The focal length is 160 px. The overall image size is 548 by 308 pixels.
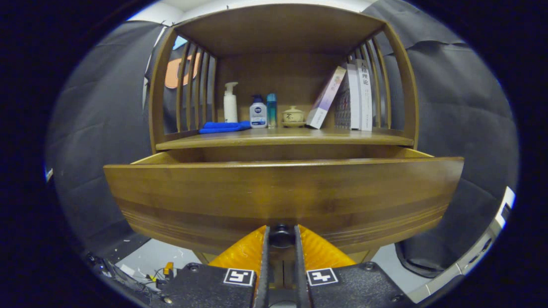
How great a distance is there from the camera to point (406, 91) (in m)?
0.219

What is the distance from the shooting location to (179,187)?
0.455 ft

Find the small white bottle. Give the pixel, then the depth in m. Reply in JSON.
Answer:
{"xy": [258, 115], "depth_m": 0.557}

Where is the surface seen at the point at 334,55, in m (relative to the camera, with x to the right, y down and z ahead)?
(0.239, -0.473, 0.497)

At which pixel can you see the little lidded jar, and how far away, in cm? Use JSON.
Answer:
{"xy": [293, 116], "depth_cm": 51.3}

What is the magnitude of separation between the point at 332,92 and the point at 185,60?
451 millimetres

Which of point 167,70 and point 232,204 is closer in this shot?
point 232,204

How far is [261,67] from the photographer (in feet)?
1.766

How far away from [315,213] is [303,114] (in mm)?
454

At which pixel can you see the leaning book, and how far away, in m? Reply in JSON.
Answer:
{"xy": [325, 97], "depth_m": 0.417}

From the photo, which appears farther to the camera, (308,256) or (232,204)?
(232,204)

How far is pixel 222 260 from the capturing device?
0.253ft

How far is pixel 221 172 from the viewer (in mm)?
132

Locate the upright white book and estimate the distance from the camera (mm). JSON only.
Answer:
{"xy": [365, 99], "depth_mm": 387}

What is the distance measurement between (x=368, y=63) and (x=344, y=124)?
270 mm

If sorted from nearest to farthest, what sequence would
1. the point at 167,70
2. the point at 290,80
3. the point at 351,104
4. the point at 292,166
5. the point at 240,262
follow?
1. the point at 240,262
2. the point at 292,166
3. the point at 351,104
4. the point at 290,80
5. the point at 167,70

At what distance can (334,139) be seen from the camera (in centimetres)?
25.0

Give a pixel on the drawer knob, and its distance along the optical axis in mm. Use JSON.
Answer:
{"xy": [282, 236], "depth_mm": 119}

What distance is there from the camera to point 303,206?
0.134 meters

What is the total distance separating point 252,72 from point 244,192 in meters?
0.582

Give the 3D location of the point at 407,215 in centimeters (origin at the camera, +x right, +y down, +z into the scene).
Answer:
(16.4, 8.4, 12.8)

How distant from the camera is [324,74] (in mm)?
527
